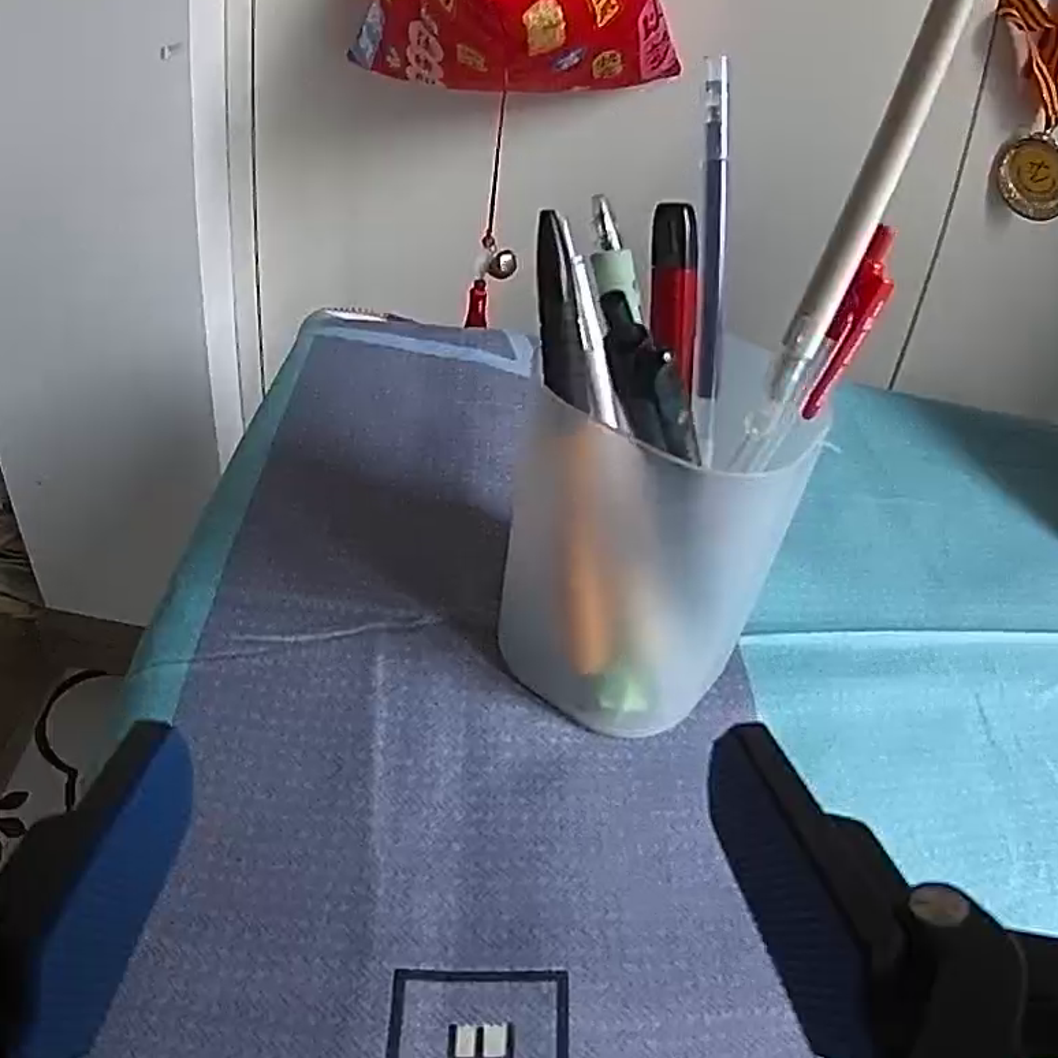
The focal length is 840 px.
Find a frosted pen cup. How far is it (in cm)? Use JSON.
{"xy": [643, 558], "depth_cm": 19.1}
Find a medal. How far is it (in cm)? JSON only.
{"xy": [1029, 163], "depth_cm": 48.0}
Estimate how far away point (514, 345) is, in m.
0.399
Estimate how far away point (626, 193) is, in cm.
56.1
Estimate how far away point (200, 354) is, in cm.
61.3
